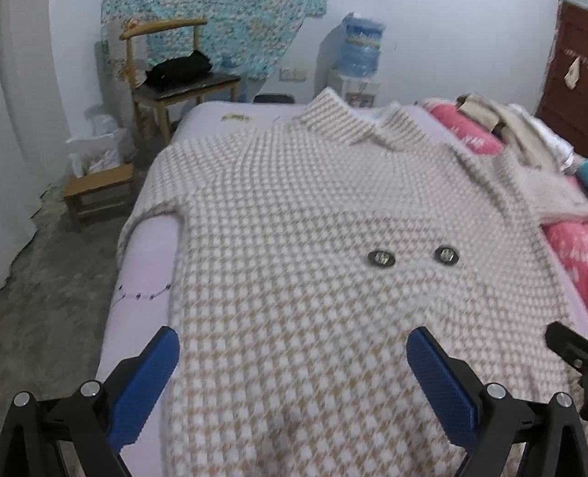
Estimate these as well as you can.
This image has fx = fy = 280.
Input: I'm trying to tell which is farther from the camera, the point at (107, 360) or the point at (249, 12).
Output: the point at (249, 12)
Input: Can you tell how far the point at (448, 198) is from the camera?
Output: 0.329 m
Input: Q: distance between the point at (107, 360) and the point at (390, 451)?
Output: 0.205 m
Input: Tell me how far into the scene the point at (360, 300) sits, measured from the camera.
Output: 0.206 m
